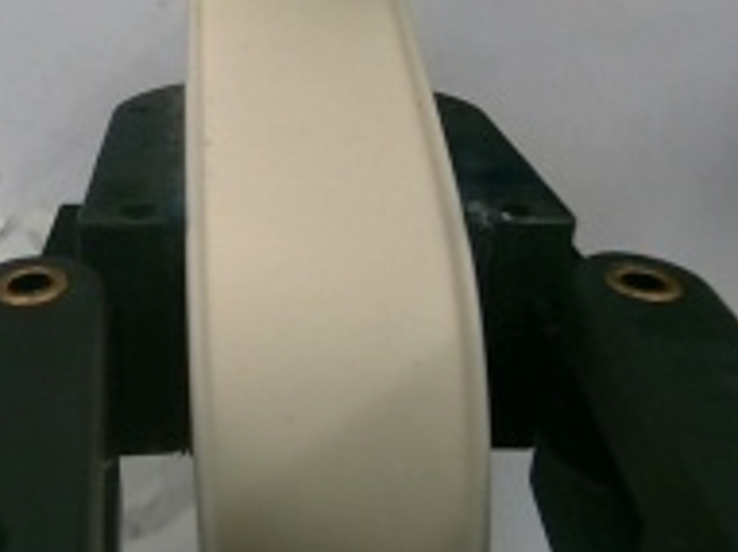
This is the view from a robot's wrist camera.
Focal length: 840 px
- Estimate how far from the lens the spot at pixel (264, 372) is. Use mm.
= 71
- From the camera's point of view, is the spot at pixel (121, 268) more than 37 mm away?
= yes
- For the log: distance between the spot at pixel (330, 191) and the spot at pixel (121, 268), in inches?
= 0.9
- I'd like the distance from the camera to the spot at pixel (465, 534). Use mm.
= 74
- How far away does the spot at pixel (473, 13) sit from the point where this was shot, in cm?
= 34.3
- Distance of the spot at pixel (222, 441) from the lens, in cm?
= 7.0
